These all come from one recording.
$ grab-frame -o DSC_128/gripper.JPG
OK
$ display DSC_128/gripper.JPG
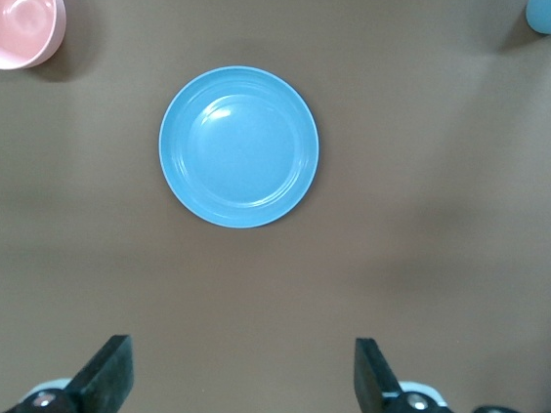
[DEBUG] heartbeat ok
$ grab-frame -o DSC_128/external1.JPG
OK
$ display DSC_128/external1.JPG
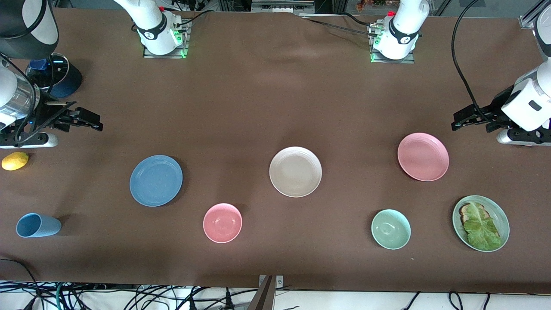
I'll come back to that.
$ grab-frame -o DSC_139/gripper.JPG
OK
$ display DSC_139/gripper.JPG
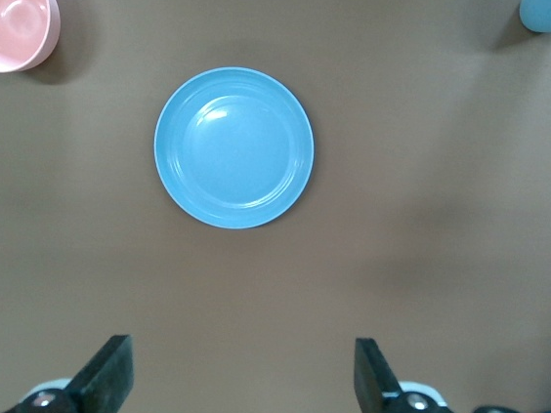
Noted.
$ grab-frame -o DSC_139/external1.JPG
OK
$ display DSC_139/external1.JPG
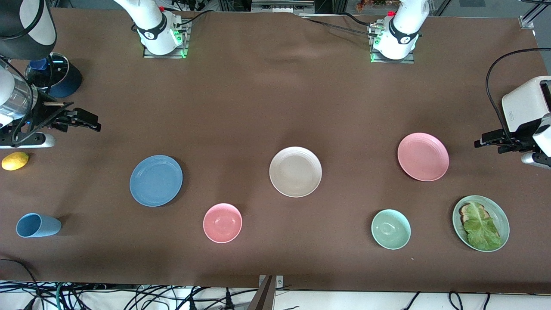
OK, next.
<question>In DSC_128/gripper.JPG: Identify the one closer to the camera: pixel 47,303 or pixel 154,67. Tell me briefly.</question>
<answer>I'd say pixel 154,67.</answer>
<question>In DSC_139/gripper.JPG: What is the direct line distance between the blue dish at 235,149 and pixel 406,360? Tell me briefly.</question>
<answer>Around 38.2 centimeters.</answer>
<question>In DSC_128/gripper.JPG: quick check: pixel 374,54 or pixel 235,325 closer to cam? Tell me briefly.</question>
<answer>Pixel 374,54, I think.</answer>
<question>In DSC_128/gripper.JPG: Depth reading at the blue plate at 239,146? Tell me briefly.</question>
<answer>I'd estimate 48.6 centimeters.</answer>
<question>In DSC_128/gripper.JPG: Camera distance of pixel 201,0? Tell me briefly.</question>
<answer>Close to 46.1 centimeters.</answer>
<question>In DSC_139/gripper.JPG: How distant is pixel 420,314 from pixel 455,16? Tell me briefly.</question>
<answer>approx 38.4 centimeters</answer>
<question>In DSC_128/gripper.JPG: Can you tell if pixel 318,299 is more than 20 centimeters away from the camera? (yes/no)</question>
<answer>yes</answer>
